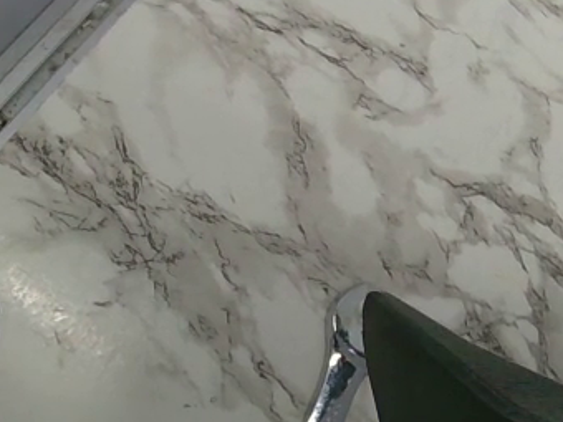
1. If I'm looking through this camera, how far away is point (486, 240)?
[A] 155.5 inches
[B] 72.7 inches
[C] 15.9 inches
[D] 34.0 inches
C
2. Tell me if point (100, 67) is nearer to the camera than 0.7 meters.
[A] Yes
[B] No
A
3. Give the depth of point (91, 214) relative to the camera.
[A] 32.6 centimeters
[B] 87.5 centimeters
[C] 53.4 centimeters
A
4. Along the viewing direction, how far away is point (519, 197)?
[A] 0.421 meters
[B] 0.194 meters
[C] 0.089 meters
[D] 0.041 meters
A
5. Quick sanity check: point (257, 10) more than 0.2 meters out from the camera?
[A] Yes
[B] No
A
